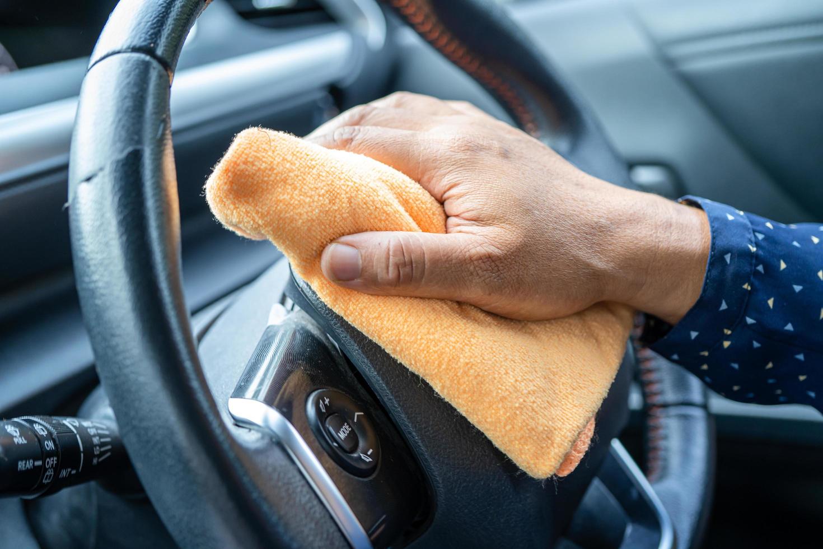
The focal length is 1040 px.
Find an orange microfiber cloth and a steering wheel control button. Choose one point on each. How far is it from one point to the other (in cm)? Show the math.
Orange microfiber cloth: pixel (420, 331), depth ≈ 41.4 cm
Steering wheel control button: pixel (344, 431), depth ≈ 43.8 cm
Difference across the image ≈ 5.4 cm
Depth difference = 43.8 − 41.4 = 2.4 cm
Total distance = √(difference across the image² + depth difference²) = √(5.4² + 2.4²) = 5.9 cm
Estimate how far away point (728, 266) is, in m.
0.522
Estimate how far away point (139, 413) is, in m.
0.355
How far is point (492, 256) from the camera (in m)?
0.445
